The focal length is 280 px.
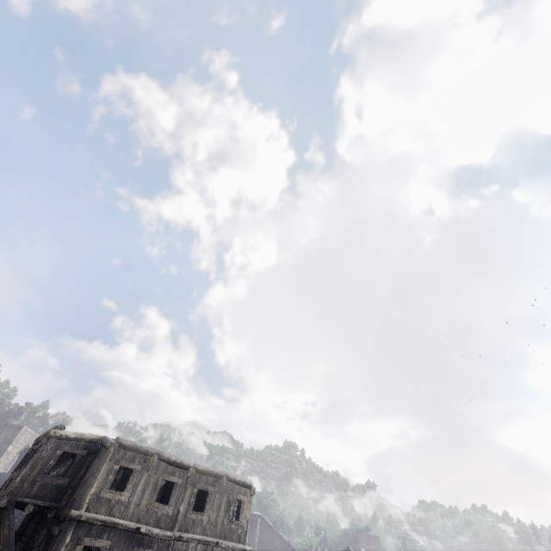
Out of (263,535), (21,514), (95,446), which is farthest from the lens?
(263,535)

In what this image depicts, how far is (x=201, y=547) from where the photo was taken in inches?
544

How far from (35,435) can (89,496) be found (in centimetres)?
3478

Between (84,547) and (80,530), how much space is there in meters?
4.75

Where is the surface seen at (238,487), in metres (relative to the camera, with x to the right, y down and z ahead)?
(-2.23, 12.66, 16.44)

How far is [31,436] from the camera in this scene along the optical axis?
1377 inches

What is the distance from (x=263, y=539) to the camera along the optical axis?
4131cm

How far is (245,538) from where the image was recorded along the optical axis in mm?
15383

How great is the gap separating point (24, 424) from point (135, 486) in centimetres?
8356

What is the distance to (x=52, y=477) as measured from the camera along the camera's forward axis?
42.5ft

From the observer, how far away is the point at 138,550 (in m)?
12.1

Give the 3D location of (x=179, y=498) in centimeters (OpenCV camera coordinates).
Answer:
(-494, 1150, 1418)

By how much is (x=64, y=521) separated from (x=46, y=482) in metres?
2.11

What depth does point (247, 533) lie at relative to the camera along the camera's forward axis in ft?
51.1

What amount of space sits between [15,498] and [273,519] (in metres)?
59.3

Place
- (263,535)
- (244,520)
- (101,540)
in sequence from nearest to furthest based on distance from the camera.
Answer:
(101,540) → (244,520) → (263,535)

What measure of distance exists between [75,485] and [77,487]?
1.08ft

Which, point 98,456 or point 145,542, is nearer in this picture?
point 145,542

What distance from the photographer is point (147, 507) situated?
13086mm

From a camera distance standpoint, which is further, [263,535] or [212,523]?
[263,535]

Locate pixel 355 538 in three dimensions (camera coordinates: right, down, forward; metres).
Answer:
(17.08, 56.42, 59.09)

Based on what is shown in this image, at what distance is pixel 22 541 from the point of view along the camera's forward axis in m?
13.8

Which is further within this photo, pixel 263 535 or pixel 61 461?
pixel 263 535
